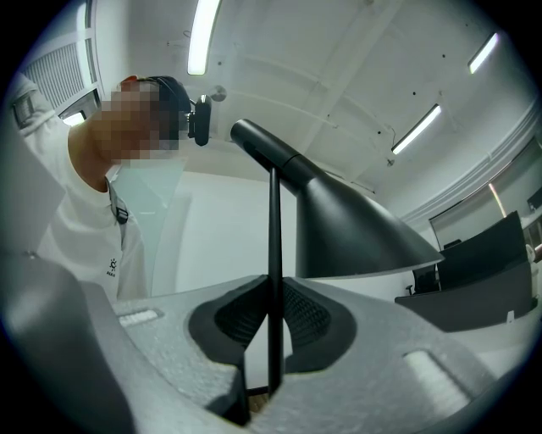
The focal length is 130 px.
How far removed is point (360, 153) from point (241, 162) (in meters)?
2.66

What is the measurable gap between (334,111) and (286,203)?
191.3 centimetres

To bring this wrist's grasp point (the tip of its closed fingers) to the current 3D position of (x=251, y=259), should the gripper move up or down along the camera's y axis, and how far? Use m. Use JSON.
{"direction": "down", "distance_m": 0.415}

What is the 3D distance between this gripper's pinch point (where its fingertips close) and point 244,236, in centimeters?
132.4

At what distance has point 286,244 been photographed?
1451mm

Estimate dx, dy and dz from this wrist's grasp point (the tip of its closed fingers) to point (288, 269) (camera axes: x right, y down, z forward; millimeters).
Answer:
(183, 531, 1211)

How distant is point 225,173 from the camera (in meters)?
1.95

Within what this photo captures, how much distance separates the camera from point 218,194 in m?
1.54

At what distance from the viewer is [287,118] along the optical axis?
1.97m

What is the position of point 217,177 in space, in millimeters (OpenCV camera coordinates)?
(-759, -520, 1654)

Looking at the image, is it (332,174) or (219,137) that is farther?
(332,174)

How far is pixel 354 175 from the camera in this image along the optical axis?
290.3 centimetres

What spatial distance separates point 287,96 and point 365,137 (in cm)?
182.8

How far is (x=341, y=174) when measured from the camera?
306.2 centimetres

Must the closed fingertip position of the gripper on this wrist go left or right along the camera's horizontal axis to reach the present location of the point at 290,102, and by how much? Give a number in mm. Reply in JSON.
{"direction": "right", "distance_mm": 323}

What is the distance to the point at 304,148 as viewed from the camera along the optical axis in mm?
2376

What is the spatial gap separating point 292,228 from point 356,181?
115.02 inches

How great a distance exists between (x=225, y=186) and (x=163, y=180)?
76.5 cm

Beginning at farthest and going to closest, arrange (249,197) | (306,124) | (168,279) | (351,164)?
1. (351,164)
2. (306,124)
3. (249,197)
4. (168,279)

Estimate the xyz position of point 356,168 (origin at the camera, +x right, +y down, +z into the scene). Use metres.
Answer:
(2.125, -1.188, 2.796)

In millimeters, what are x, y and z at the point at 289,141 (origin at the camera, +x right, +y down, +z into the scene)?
(353, -1513, 2424)

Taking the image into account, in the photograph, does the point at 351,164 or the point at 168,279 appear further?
the point at 351,164

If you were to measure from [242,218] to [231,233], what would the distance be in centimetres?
22.4

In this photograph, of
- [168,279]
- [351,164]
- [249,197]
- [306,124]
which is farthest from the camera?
[351,164]

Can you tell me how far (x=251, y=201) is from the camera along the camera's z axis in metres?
1.62

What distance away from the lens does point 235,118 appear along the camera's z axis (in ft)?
6.42

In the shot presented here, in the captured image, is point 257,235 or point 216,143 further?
point 216,143
